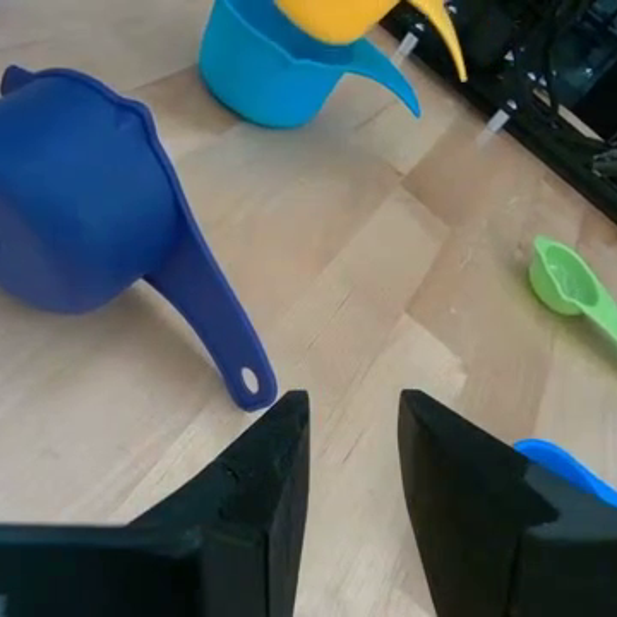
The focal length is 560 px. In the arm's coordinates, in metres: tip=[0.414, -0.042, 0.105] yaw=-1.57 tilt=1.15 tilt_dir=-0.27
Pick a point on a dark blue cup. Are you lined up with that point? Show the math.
Dark blue cup: at (64, 206)
Spot straight below the gripper: (167, 561)
Gap right in the image ≈ -0.066 m
Gap up in the image ≈ 0.071 m
Image right, in the arm's axes = (cos(yaw), sin(yaw)) = (cos(-1.57), sin(-1.57)) = (0.001, -1.000)
Image up, in the arm's axes = (-sin(yaw), cos(yaw)) = (1.000, 0.001)
Move = gap right × image right + gap up × image up = -0.066 × (0.001, -1.000) + 0.071 × (1.000, 0.001) = (0.071, 0.066) m
New position = tip + move = (0.414, -0.042) + (0.071, 0.066) = (0.485, 0.024) m
Distance to move = √(0.071² + 0.066²) = 0.097 m
Lined up (within 0.02 m)? 0.097 ≥ 0.02, so no
